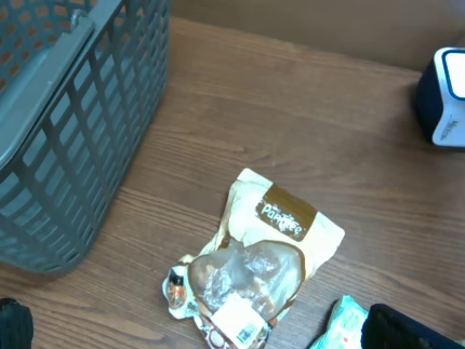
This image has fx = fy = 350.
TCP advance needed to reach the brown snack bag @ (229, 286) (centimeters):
23.4
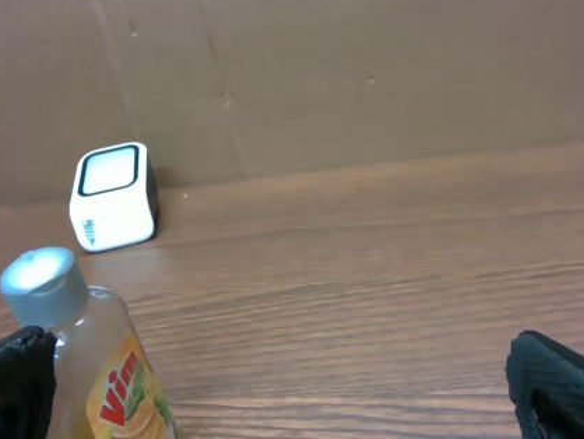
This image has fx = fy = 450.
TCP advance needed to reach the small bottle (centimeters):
7.7
